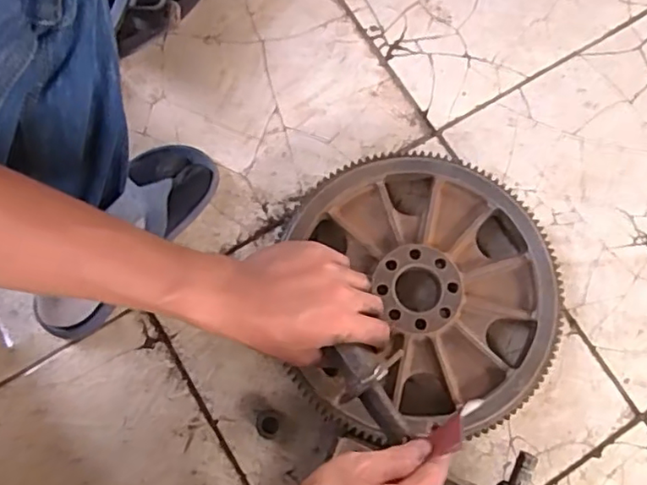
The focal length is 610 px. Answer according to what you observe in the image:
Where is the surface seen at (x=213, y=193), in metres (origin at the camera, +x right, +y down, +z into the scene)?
(-0.130, -0.059, 0.718)

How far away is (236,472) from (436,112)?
48.9cm

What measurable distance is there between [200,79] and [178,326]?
0.316 metres

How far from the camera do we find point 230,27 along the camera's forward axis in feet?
2.582

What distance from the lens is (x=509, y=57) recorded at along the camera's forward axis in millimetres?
793

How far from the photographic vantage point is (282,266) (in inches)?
16.76

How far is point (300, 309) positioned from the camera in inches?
16.44

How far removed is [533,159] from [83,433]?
2.012 ft

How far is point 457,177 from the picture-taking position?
0.694 m

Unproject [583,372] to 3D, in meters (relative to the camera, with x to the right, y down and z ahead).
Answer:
(0.295, 0.147, 0.679)

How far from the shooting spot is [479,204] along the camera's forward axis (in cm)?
68.8

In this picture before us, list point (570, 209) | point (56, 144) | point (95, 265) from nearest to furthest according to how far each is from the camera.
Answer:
point (95, 265), point (56, 144), point (570, 209)

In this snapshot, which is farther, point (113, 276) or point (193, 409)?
point (193, 409)

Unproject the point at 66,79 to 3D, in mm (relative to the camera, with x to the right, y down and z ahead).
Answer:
(-168, -106, 399)

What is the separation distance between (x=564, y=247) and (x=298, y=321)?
43.6 centimetres

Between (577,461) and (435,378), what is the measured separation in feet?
0.595

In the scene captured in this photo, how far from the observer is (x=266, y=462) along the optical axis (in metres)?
0.646

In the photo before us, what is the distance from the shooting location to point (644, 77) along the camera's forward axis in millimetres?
789

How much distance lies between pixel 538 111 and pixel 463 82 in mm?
103

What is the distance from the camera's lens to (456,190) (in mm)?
692

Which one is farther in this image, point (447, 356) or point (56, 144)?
point (447, 356)

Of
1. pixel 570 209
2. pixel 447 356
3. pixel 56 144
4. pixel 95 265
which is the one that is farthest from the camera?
pixel 570 209
